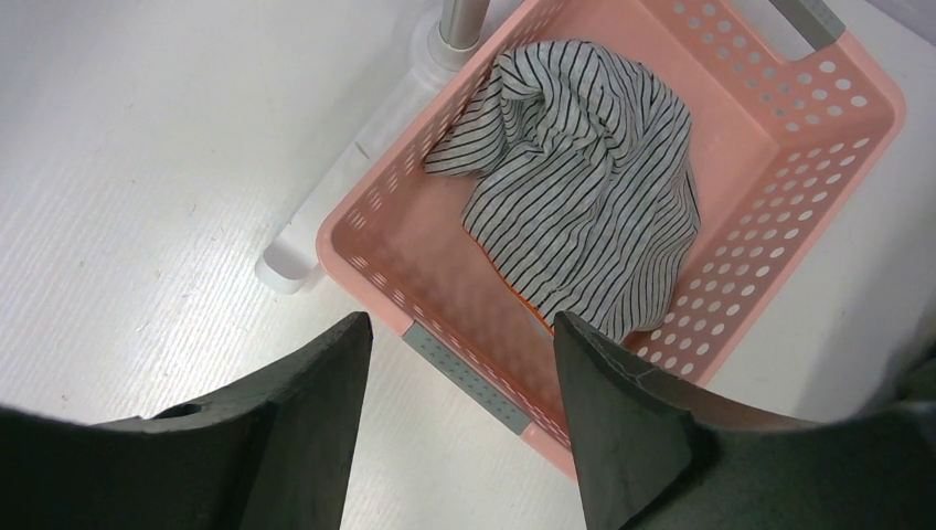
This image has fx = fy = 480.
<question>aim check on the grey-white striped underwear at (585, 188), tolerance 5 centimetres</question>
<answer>nope</answer>
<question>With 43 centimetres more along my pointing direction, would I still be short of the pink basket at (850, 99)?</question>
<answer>nope</answer>
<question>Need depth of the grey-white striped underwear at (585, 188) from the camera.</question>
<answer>about 26.4 centimetres</answer>
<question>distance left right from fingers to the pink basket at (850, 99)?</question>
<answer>right by 24.0 centimetres</answer>
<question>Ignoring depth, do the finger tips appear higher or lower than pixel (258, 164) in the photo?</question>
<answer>lower</answer>
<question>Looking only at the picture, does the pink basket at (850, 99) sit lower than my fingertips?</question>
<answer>nope</answer>
